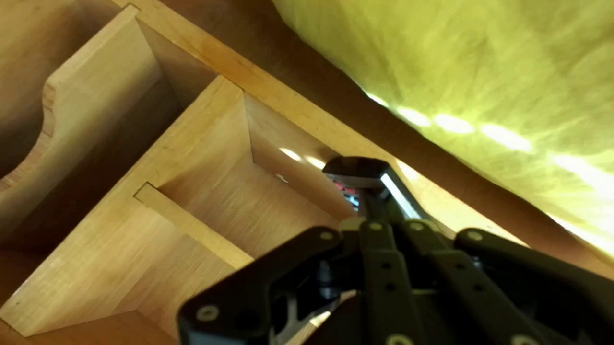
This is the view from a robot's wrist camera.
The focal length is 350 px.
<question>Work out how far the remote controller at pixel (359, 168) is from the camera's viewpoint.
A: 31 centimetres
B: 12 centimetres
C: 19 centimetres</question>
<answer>C</answer>
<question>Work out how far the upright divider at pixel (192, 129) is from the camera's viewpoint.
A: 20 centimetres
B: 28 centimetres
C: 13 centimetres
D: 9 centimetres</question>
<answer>A</answer>
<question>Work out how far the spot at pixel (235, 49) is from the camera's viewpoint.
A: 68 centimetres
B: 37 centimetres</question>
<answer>B</answer>
